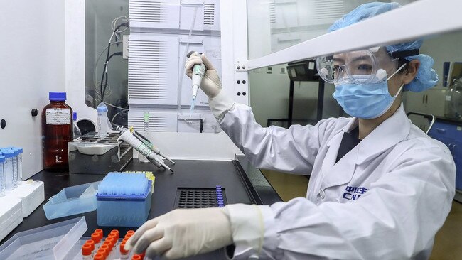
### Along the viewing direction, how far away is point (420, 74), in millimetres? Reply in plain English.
The camera is separated from point (420, 74) by 831 millimetres.

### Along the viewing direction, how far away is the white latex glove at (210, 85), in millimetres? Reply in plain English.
The camera is separated from the white latex glove at (210, 85) by 1129 millimetres.

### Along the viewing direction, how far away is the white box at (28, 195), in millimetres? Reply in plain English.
The camera is separated from the white box at (28, 195) by 824 millimetres.

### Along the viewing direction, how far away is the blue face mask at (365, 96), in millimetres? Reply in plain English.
The camera is separated from the blue face mask at (365, 96) by 810 millimetres.

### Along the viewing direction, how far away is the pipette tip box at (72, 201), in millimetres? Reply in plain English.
The camera is separated from the pipette tip box at (72, 201) by 846 millimetres.

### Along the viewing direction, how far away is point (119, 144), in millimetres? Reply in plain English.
The camera is separated from point (119, 144) by 1168 millimetres.

